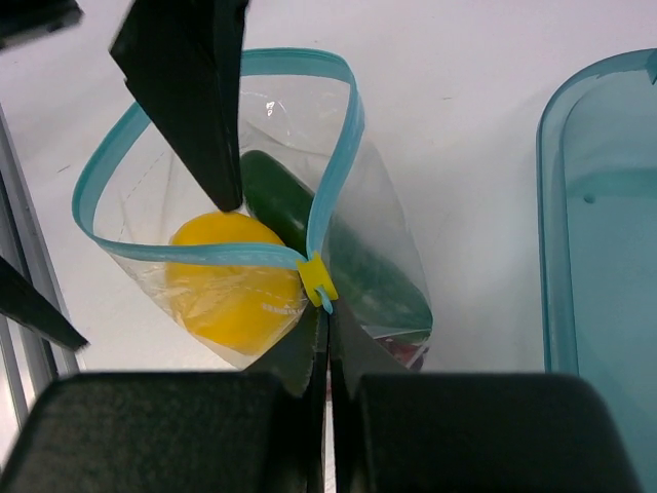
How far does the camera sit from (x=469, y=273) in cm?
30.4

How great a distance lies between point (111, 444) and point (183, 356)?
310 millimetres

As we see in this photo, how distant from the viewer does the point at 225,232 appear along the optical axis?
0.184 m

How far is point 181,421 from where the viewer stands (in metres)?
0.032

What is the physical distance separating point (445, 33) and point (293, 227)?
1.054ft

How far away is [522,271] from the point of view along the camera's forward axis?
0.978 feet

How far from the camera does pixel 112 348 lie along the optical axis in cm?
32.9

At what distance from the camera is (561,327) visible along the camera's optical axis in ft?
0.661

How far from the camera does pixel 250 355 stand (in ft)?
0.572

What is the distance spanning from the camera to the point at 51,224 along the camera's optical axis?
39.4 cm

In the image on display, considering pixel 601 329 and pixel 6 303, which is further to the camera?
pixel 601 329

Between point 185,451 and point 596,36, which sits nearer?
point 185,451

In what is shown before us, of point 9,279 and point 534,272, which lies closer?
point 9,279

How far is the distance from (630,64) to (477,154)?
0.383 ft

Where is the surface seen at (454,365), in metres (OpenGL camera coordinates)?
(0.085, -0.080, -0.280)

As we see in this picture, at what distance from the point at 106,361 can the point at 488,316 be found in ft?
0.993

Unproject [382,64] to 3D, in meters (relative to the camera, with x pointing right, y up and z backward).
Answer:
(0.050, 0.188, -0.403)
